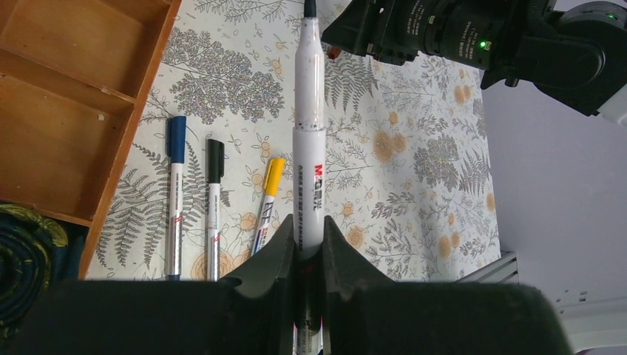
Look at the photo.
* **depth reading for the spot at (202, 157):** 29.2 cm
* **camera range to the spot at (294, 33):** 37.5 cm
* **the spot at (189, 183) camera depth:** 28.2 cm
